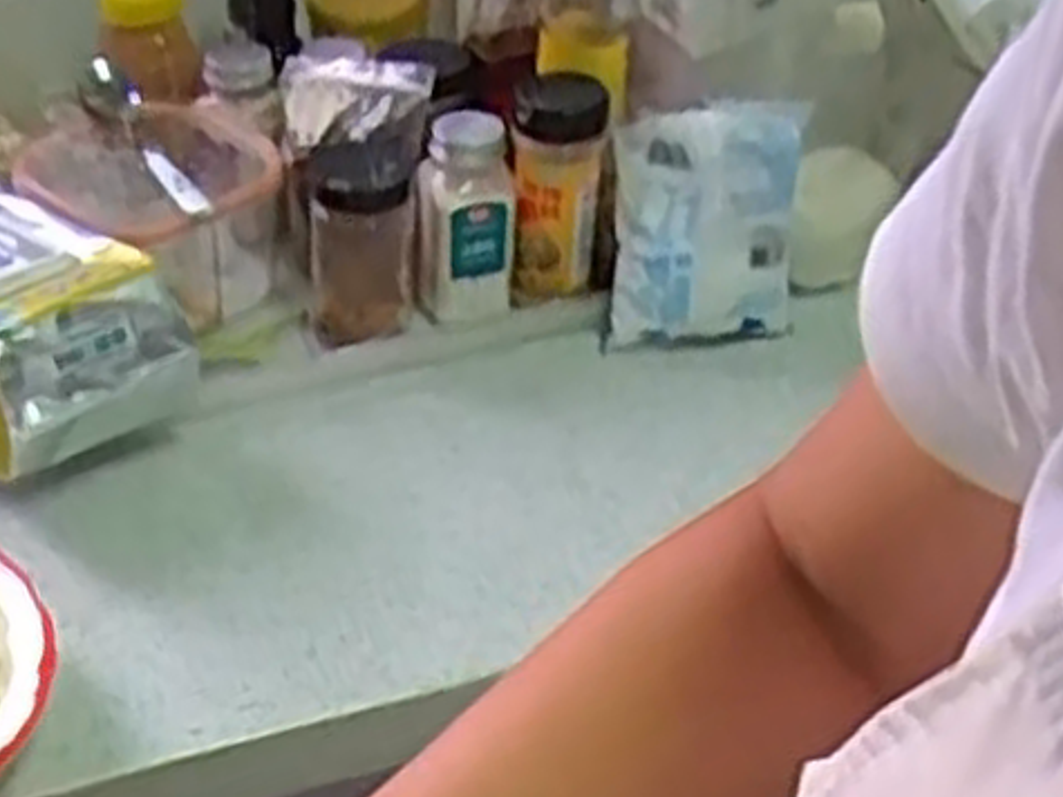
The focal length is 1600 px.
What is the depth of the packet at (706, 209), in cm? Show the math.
Endpoints: (708, 104), (708, 343)
Physical size ≈ 13.7 cm
Size in pixels = 343 - 104 = 239 px
Distance = focal length × physical size / size in pixels = 1600 × 13.7 / 239 = 91.7 cm
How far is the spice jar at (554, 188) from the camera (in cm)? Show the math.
Endpoints: (558, 72), (558, 302)
Physical size ≈ 13.7 cm
Size in pixels = 302 - 72 = 230 px
Distance = focal length × physical size / size in pixels = 1600 × 13.7 / 230 = 95.3 cm
